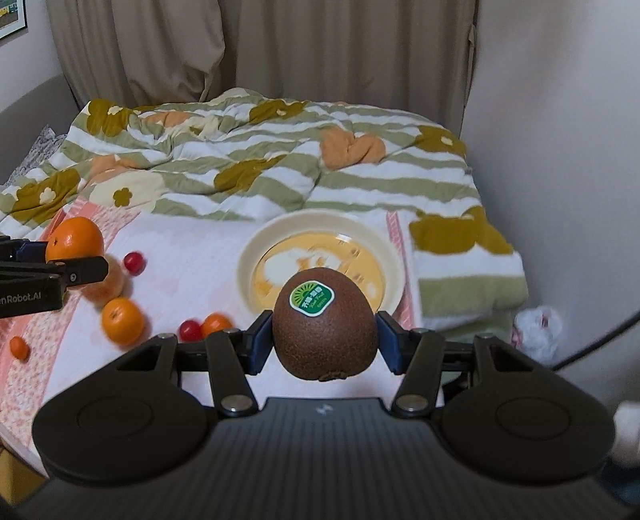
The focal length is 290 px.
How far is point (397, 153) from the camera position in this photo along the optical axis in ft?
3.02

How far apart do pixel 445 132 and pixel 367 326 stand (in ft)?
3.77

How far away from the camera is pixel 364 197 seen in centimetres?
78.7

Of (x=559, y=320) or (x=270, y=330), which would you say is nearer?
(x=270, y=330)

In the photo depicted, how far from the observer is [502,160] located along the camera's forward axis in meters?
0.88

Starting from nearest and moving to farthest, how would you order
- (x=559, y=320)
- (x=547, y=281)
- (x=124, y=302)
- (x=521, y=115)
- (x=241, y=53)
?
(x=124, y=302)
(x=559, y=320)
(x=547, y=281)
(x=521, y=115)
(x=241, y=53)

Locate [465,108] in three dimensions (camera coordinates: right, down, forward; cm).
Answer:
(64.8, -62.4, 113.8)

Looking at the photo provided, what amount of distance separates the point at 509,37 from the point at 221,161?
1.07m

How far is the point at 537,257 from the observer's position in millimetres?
687

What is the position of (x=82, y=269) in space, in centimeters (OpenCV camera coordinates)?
(-15.6, 1.5, 14.7)

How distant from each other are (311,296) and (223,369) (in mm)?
56

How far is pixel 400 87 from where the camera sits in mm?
1263

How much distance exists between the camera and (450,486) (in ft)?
0.11

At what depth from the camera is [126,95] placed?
1.19 meters

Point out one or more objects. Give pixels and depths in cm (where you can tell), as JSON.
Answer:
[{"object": "tiny mandarin", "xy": [19, 347]}, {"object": "plate", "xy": [256, 256], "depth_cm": 37.9}, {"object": "stickered kiwi", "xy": [325, 324], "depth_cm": 11.5}]

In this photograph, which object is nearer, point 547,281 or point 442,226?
point 442,226

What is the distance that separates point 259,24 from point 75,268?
4.396 feet

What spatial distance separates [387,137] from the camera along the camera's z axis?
3.141ft
